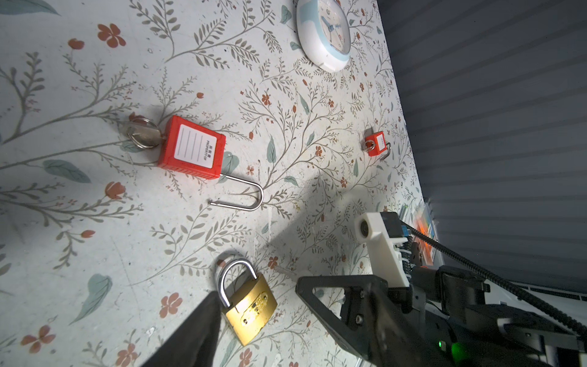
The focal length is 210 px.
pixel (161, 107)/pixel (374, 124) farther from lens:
Pixel (374, 124).
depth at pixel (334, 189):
13.1 inches.
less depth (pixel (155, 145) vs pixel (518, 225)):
Pixel (155, 145).
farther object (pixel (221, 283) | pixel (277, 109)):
Pixel (277, 109).
